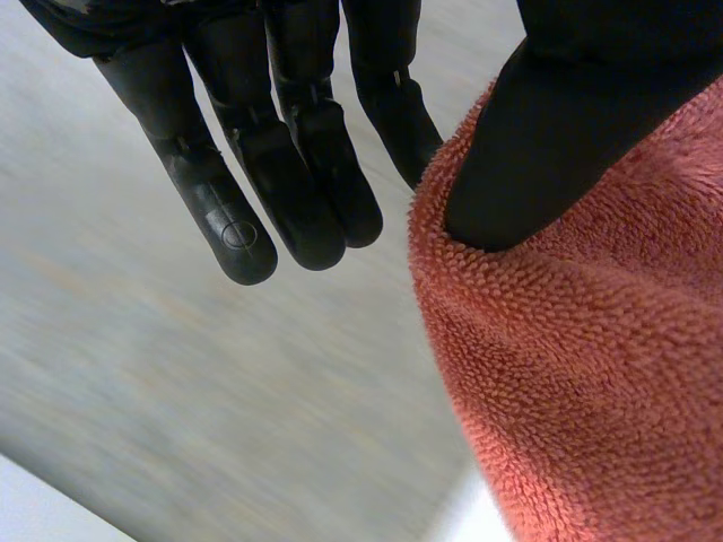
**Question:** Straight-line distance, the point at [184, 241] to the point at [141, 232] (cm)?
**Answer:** 5.8

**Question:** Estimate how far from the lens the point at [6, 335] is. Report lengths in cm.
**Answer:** 56.5

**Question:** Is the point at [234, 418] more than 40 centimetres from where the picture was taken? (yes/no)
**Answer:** Yes

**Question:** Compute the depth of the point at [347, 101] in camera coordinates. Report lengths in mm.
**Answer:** 601

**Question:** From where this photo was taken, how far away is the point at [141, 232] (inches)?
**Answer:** 22.8

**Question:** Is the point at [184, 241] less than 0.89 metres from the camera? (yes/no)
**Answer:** Yes

